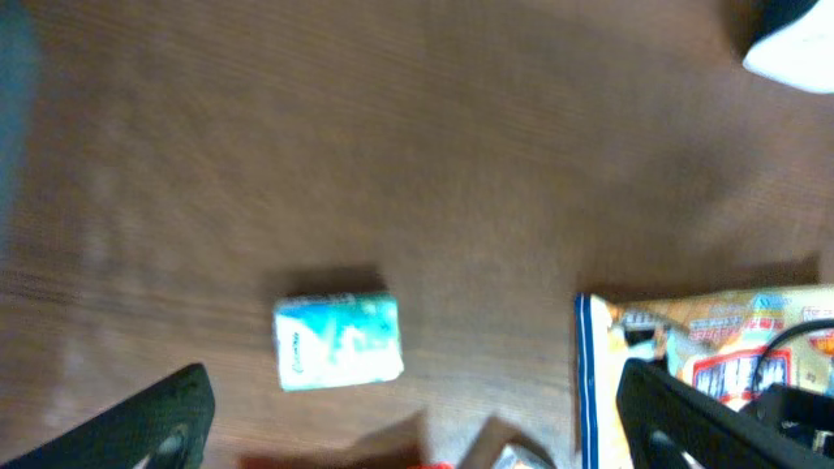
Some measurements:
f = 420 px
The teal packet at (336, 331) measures 7.5 cm across.
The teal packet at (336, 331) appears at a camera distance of 25.7 cm.
